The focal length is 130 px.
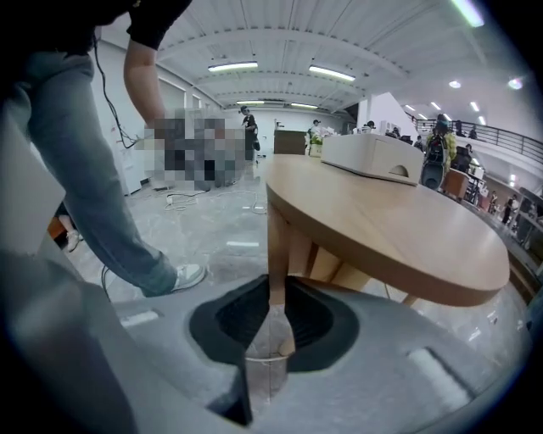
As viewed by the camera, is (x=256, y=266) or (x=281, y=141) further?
(x=281, y=141)

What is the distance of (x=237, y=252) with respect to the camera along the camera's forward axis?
65.5 centimetres

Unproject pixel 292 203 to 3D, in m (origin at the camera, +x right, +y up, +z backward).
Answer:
(0.015, 0.007, -0.106)

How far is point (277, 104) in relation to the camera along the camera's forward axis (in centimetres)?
478.7

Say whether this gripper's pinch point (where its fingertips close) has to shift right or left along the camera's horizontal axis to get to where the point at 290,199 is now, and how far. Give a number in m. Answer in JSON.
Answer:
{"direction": "right", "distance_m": 0.021}

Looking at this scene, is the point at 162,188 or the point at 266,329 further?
the point at 162,188

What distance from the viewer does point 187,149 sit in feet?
0.790

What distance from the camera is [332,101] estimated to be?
417.8 centimetres

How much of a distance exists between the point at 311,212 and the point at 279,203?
3.2 centimetres

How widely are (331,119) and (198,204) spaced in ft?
21.831

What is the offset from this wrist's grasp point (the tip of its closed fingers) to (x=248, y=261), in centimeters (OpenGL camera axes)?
(-12.3, -18.8, -49.7)

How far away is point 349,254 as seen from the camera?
6.2 centimetres

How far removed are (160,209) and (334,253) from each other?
153.6 cm

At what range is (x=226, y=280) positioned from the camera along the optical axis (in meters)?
0.498

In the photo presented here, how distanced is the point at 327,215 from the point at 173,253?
0.816 metres

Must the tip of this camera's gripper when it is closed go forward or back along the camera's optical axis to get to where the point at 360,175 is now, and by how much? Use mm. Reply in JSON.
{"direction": "forward", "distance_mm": 128}

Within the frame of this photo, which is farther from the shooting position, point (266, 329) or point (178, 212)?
point (178, 212)

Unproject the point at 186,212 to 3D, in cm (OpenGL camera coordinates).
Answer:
(-79.1, 0.4, -101.7)

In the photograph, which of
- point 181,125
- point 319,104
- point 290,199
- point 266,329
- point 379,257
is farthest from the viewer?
point 319,104

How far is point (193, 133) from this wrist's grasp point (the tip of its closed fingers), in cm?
30.6

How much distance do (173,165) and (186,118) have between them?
0.114 m

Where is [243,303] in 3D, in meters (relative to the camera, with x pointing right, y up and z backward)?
(-0.020, -0.056, -0.069)

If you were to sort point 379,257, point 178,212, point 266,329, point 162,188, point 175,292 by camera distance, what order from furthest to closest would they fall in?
point 162,188 > point 178,212 > point 175,292 > point 266,329 > point 379,257

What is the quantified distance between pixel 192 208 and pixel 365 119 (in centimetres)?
529.4

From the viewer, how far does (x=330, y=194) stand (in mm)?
125

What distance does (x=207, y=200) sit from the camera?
1.268m

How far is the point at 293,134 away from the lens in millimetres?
1748
